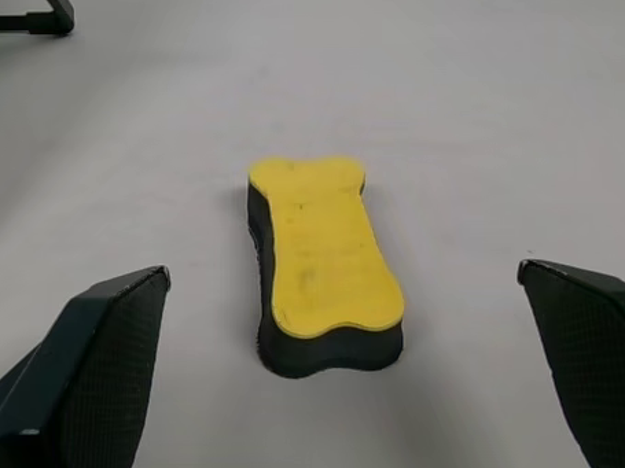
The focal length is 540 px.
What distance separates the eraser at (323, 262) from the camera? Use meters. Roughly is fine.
0.14
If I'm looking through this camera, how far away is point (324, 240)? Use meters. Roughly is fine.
0.15
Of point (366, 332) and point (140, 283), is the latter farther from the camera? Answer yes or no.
No.
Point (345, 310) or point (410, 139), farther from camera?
point (410, 139)
